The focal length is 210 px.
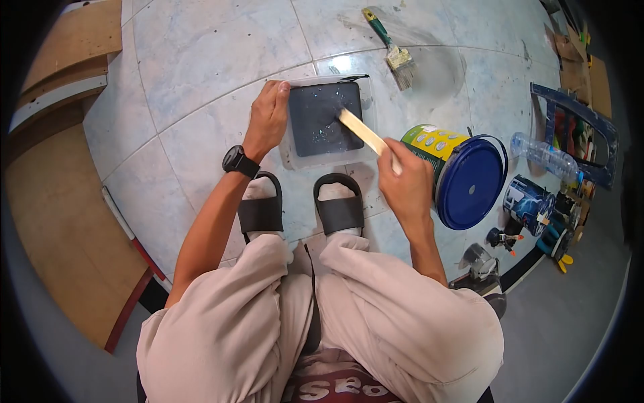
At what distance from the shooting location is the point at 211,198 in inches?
11.98

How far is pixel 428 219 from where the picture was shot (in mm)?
282

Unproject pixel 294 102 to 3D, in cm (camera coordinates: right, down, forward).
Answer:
(-5.1, -18.8, 36.8)

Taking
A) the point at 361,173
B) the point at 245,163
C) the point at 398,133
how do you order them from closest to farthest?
the point at 245,163, the point at 398,133, the point at 361,173

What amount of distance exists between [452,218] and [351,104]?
29.1 centimetres

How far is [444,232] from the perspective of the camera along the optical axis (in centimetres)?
60.8

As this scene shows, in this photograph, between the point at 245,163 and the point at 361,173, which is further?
the point at 361,173

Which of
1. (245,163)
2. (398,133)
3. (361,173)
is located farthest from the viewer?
(361,173)

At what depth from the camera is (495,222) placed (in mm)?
632

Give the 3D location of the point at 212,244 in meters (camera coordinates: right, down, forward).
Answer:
(-0.171, 0.070, 0.290)

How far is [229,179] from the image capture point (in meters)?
0.306

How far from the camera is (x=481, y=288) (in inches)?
24.94

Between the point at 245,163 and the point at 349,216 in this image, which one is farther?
the point at 349,216

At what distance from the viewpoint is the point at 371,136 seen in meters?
0.333

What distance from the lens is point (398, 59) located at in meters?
0.349

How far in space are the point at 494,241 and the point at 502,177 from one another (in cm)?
52.9

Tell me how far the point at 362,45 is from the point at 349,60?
0.048 m

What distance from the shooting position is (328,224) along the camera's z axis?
470mm

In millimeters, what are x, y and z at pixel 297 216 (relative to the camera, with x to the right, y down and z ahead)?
(-58, 42, 503)

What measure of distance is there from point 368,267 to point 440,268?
0.129 meters

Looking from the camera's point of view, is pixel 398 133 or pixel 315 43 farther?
pixel 398 133

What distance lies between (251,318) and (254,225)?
0.287 m

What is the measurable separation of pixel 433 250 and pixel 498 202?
1.975 ft
